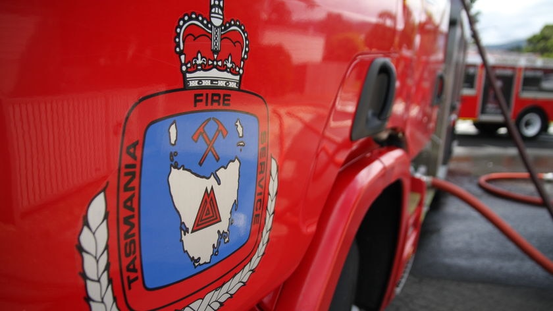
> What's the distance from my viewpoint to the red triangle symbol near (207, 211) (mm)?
approx. 804 millimeters
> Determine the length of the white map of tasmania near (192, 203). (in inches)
approx. 7.1 inches
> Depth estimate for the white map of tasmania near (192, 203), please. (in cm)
approx. 77.7 centimeters
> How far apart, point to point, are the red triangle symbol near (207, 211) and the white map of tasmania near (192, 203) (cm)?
approx. 3.3 centimeters
